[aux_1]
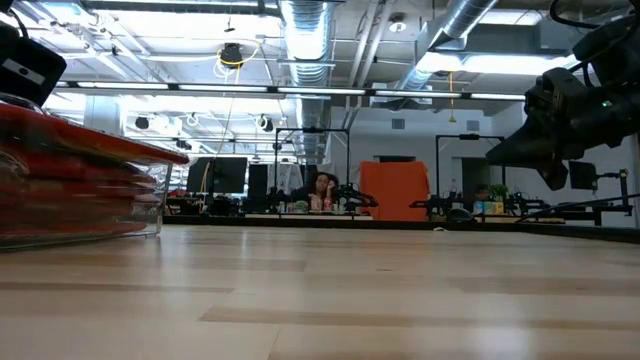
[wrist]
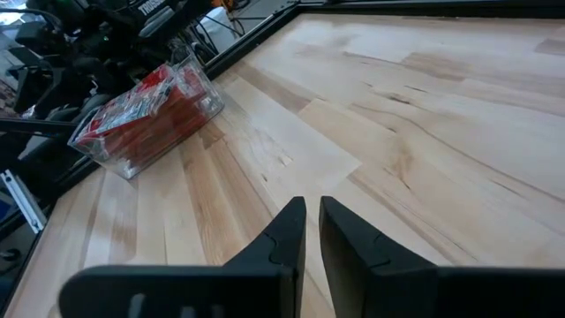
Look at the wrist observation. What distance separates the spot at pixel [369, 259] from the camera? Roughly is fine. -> Roughly 63 millimeters
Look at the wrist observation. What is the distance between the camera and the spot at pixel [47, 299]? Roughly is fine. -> Roughly 358 millimeters
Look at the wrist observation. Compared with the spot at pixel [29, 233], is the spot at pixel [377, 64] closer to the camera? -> Yes
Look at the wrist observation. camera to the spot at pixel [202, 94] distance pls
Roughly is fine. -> Roughly 475 millimeters
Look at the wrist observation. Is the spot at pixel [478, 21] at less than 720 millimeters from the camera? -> Yes
